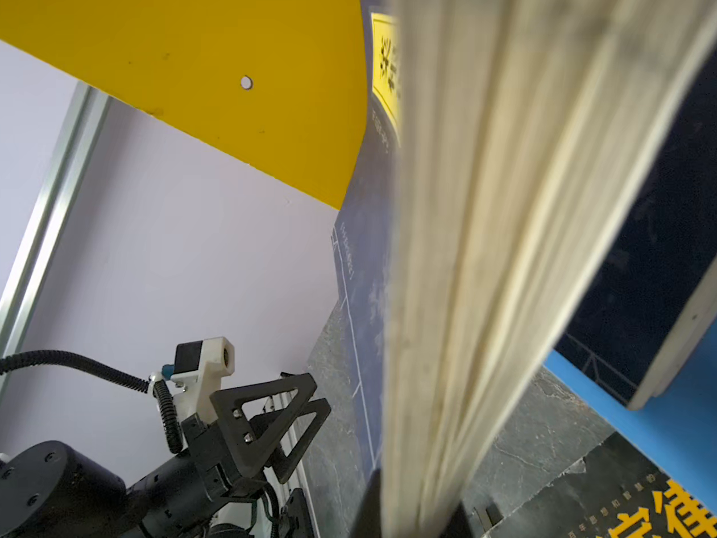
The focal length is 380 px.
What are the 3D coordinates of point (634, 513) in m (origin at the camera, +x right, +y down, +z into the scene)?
(0.156, 0.129, 0.196)

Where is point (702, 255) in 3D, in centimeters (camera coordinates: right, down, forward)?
(9.7, -0.4, 9.6)

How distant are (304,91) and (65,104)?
1.376 ft

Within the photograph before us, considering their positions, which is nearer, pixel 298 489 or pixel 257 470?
pixel 257 470

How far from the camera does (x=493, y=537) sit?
0.25 meters

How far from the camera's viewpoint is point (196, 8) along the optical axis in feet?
0.62

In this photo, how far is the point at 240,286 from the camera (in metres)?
0.65

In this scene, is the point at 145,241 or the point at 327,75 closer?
the point at 327,75

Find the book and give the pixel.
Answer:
(476, 209)

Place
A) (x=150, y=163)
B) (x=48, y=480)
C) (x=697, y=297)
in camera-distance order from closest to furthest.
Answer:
(x=697, y=297) → (x=48, y=480) → (x=150, y=163)

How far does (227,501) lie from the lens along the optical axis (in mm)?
311

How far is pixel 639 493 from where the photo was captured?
0.20 m

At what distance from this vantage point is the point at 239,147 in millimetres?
217

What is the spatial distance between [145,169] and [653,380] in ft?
1.94

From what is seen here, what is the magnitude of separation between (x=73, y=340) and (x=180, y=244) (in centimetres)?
20.0

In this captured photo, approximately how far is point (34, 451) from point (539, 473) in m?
0.36

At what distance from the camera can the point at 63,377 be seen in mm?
631

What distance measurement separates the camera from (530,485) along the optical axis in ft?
0.92
